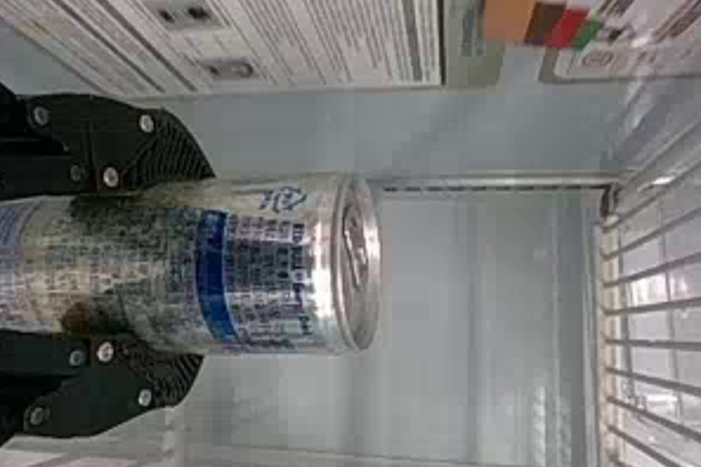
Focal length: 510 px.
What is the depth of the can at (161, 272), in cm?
14.7
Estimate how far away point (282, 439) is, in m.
0.358
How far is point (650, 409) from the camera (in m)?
0.254
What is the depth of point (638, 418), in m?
0.260
